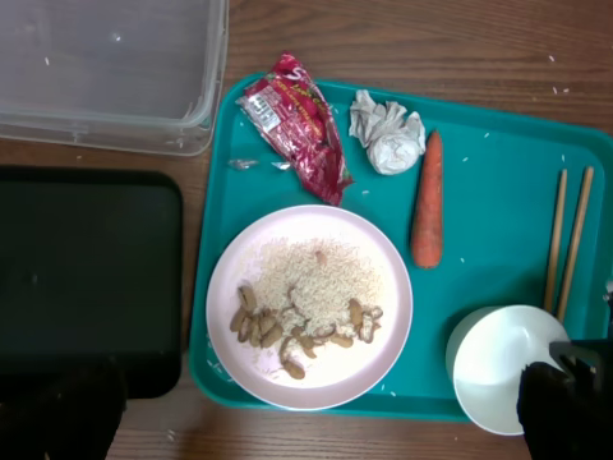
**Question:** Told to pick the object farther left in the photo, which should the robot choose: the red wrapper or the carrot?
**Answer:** the red wrapper

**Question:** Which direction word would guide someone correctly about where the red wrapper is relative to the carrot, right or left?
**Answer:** left

